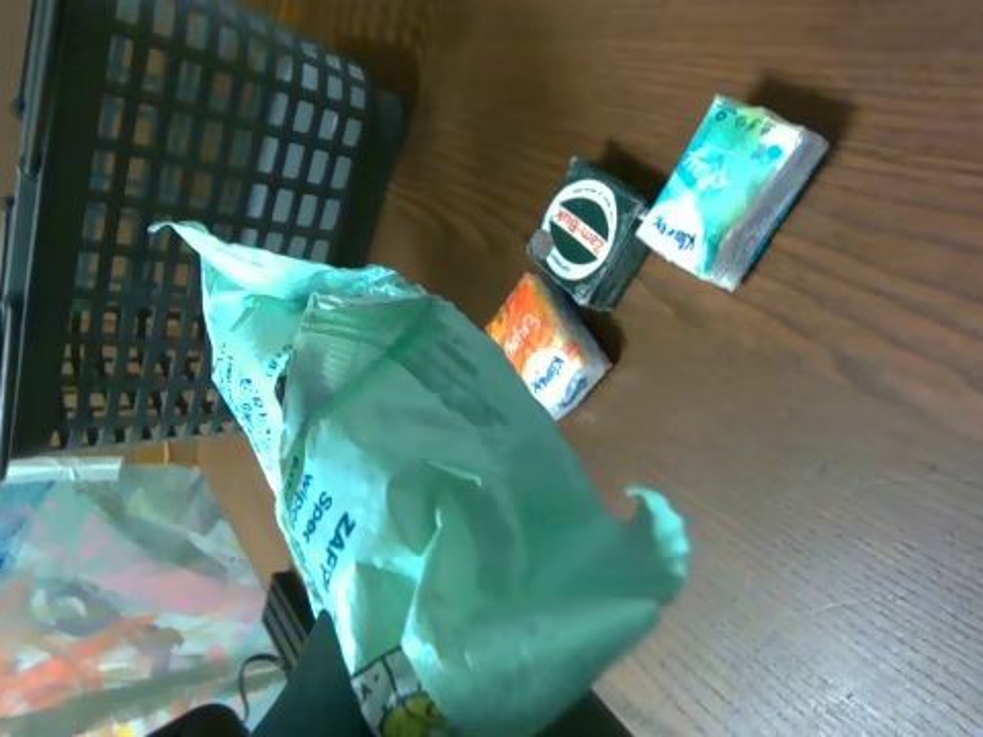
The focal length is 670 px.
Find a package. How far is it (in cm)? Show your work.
Location: (754, 154)
Edges: (681, 160), (780, 219)
Span in the image = sqrt((780 - 681)^2 + (219 - 160)^2) = 115 px
Real span ≈ 5.1 cm
Depth = focal length * real span / span in the image = 670 * 5.1 / 115 = 29.7 cm
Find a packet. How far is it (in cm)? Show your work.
Location: (535, 328)
Edges: (509, 297), (585, 394)
Span in the image = sqrt((585 - 509)^2 + (394 - 297)^2) = 123 px
Real span ≈ 7.4 cm
Depth = focal length * real span / span in the image = 670 * 7.4 / 123 = 40.3 cm
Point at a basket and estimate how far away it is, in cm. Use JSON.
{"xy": [203, 121], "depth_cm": 47.0}
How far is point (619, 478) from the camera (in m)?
0.364
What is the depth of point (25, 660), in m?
0.981
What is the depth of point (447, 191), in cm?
51.6
